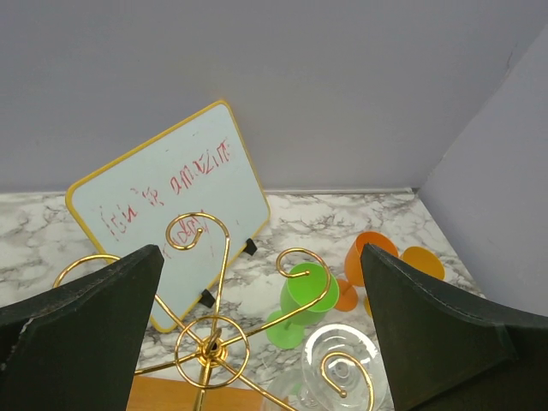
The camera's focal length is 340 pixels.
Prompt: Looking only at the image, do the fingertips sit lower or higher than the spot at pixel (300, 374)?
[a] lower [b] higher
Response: [b] higher

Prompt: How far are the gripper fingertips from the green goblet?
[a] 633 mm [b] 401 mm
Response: [b] 401 mm

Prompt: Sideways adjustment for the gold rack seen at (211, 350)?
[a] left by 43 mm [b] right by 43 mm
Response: [a] left by 43 mm

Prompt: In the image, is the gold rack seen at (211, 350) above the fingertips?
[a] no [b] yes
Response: [a] no

